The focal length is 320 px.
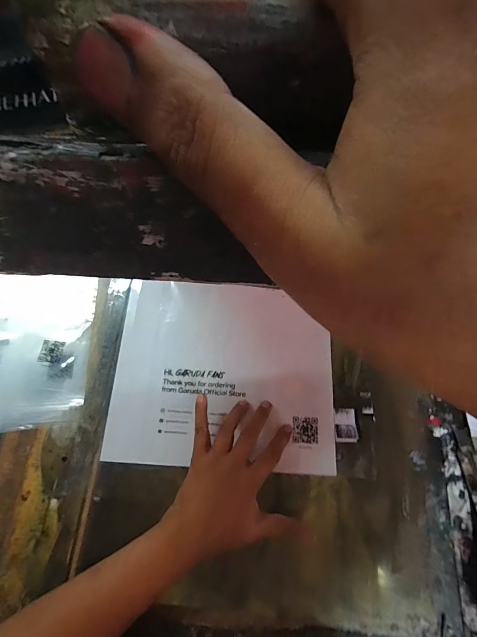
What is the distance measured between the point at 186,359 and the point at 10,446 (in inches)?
9.93

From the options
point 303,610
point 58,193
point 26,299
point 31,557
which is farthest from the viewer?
point 26,299

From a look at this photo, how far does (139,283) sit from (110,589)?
363 millimetres

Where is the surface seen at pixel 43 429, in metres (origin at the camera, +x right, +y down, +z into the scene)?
(-0.258, 0.147, 0.423)

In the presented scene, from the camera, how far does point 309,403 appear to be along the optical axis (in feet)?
1.39

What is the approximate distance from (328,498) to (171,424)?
11.04 inches

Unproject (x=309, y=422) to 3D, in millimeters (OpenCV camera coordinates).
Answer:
(93, 135, 416)

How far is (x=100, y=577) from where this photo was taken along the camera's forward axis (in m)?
0.32

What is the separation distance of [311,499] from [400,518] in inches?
5.89

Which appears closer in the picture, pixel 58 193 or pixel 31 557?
pixel 58 193

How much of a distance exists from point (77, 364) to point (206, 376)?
18.5 centimetres

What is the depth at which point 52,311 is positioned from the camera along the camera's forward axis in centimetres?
47.3

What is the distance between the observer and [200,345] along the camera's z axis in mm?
454

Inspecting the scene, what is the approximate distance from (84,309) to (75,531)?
287 millimetres

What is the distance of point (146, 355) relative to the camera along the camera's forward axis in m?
0.45

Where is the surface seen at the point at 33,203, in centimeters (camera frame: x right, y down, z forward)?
(-5.7, -3.2, 8.9)

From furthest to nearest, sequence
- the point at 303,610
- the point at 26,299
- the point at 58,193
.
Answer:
the point at 26,299 → the point at 303,610 → the point at 58,193

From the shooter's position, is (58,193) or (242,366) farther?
(242,366)

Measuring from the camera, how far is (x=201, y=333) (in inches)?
18.09

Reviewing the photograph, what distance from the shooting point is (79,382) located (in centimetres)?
44.3

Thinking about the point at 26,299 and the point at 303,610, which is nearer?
the point at 303,610

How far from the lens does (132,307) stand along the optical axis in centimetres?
47.8

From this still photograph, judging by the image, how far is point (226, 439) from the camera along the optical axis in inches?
14.77
